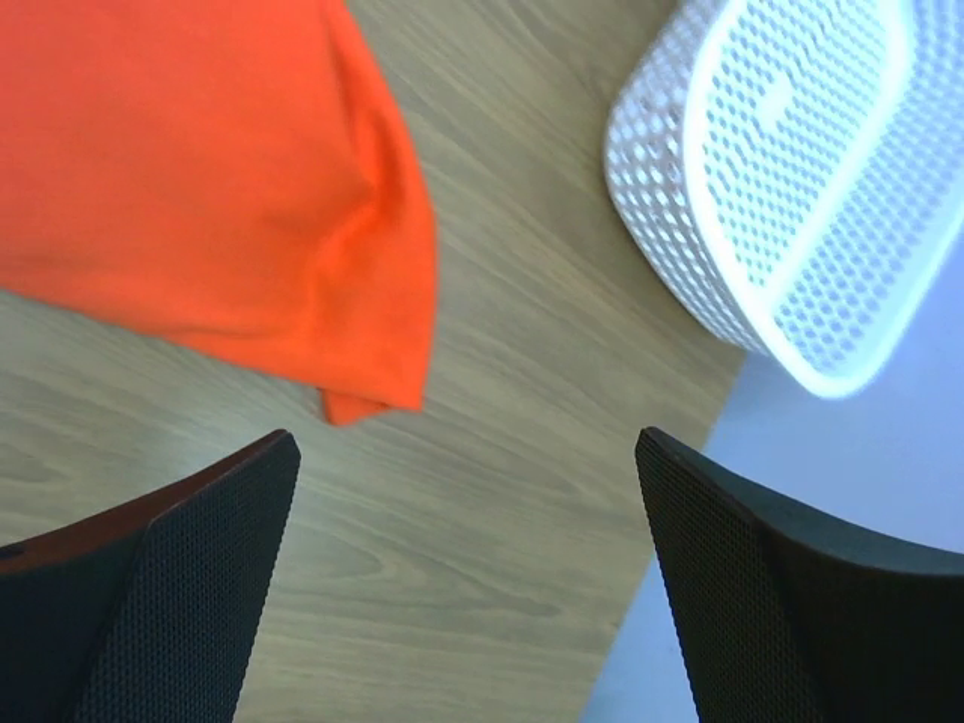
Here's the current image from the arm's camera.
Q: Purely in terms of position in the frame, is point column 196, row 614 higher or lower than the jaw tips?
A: lower
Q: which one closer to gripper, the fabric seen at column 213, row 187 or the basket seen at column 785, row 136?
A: the fabric
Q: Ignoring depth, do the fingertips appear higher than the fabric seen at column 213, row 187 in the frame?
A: no
